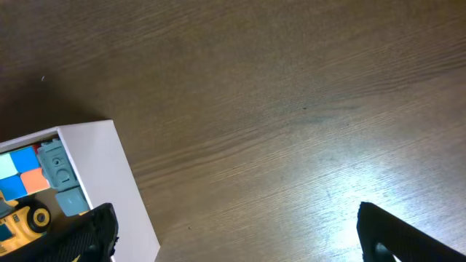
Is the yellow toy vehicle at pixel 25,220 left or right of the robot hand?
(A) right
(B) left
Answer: B
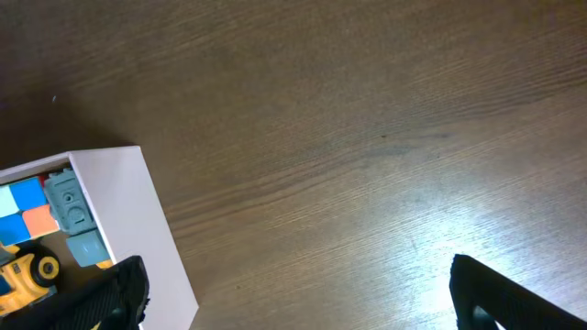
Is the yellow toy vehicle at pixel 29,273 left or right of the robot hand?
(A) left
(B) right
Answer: A
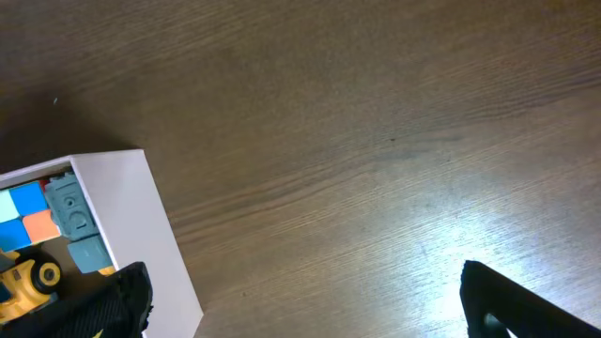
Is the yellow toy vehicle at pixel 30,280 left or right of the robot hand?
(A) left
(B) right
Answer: A
